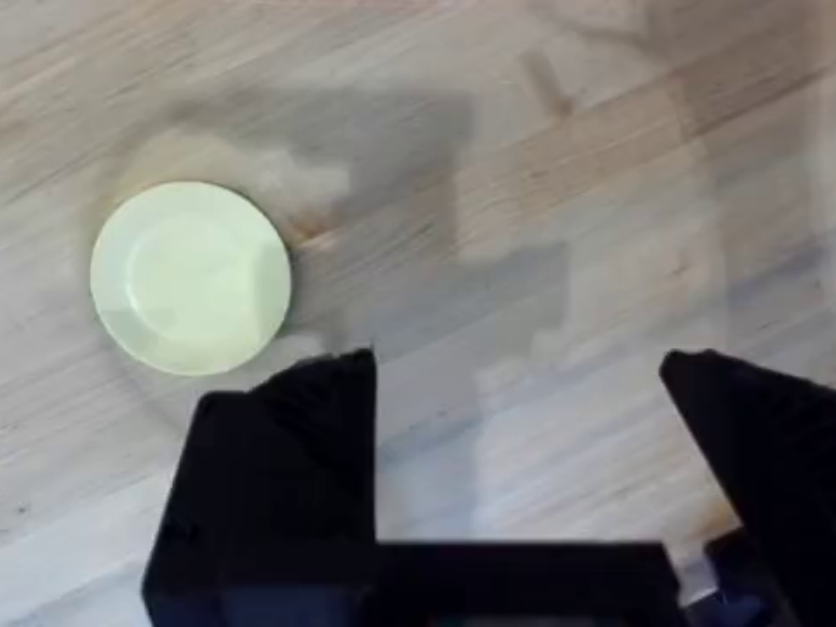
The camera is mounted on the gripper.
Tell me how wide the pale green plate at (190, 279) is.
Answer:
About 0.115 m.
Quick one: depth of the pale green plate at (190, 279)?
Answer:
About 0.377 m.
